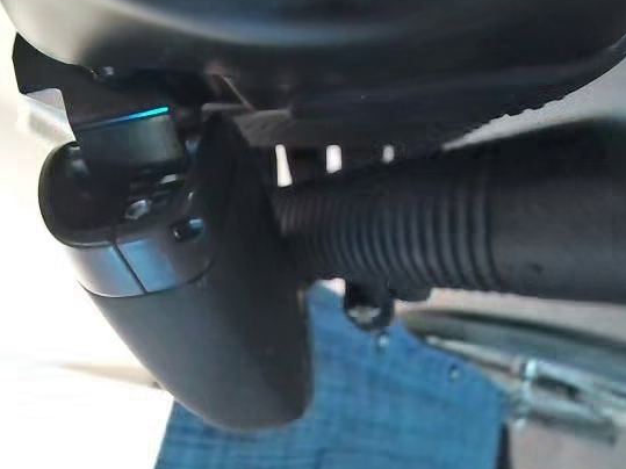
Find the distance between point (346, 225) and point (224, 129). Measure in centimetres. 2.9 centimetres
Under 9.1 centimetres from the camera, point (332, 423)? nope
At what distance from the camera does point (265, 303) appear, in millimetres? 71 millimetres
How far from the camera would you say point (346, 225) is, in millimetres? 72 millimetres
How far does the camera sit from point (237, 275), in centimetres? 6.0 centimetres
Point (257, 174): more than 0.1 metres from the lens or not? nope
